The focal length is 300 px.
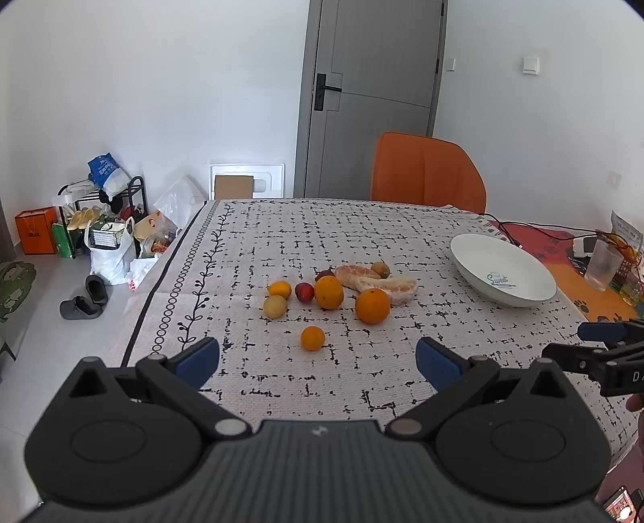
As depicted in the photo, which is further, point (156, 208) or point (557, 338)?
point (156, 208)

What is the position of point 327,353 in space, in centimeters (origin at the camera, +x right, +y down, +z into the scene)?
(0.8, 8.5, 29.8)

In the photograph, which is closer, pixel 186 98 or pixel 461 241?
pixel 461 241

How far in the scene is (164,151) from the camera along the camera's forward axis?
1.600m

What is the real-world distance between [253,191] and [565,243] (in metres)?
1.665

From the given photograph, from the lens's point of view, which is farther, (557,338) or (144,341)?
(557,338)

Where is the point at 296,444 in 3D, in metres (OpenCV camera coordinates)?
(-0.005, 0.036, 0.054)

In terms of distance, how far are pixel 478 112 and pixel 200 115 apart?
62.37 inches

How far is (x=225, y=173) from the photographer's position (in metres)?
1.724

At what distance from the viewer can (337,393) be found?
0.840 ft

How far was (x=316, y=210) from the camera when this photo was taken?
619 millimetres

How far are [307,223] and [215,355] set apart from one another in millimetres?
454

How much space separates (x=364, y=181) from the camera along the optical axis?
189.1cm

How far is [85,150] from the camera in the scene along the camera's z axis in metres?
1.446

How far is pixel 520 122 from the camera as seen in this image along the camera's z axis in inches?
39.04

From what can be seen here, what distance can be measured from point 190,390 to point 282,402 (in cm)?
18.9

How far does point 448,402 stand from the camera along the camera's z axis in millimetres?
67

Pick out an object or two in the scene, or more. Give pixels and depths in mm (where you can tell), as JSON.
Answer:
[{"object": "yellow-green fruit", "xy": [275, 306], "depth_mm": 328}, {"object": "red plum", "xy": [305, 292], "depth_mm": 353}, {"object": "small orange", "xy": [312, 338], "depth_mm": 292}, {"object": "glass", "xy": [603, 264]}, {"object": "shoe rack", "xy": [101, 209], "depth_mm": 1537}, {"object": "empty white bowl", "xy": [503, 258], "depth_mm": 486}]
